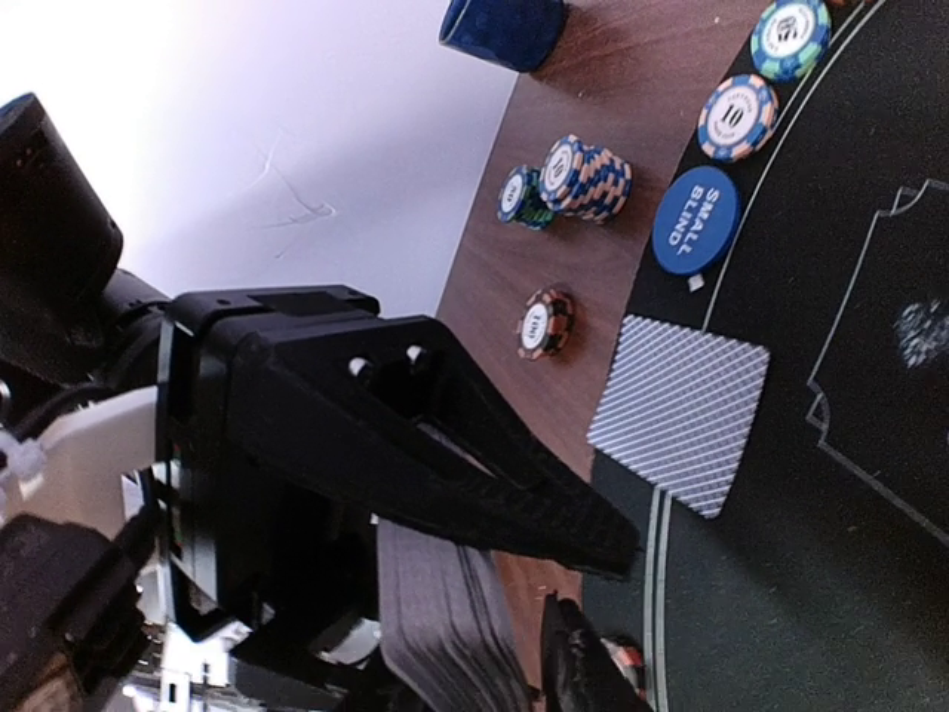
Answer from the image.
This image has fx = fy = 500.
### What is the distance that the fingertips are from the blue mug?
Approx. 412 millimetres

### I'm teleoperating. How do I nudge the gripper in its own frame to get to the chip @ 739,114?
102 millimetres to the right, then 106 millimetres up, then 131 millimetres forward

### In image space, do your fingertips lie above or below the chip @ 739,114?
Below

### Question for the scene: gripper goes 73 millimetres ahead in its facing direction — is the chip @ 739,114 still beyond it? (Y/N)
Y

